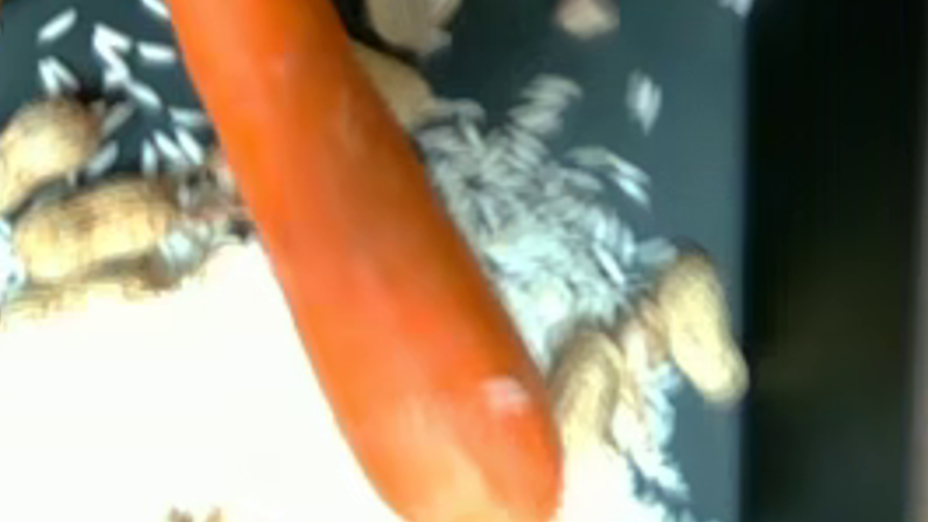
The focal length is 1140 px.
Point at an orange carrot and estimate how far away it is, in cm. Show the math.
Pixel: (414, 341)
Edges: (229, 157), (370, 87)
Size in the image = √((370 − 229)² + (157 − 87)²) = 157 px
Actual size ≈ 2.1 cm
Distance = focal length × actual size ÷ size in the image = 1140 × 2.1 ÷ 157 = 15.2 cm
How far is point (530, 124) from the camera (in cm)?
18.0
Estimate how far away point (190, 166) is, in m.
0.18
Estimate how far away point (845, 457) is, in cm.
20.2
